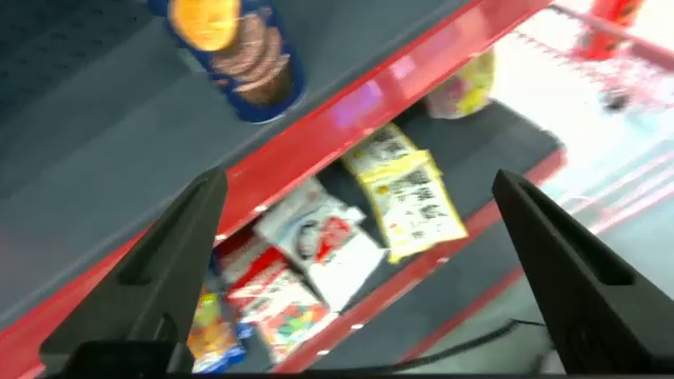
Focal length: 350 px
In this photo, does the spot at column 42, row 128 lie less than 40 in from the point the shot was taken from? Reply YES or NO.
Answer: YES
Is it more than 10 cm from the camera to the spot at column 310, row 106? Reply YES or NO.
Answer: YES
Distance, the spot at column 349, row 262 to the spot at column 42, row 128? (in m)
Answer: 0.459 m
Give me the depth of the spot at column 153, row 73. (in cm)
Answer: 36.1 cm
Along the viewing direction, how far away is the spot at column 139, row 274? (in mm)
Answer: 85 mm
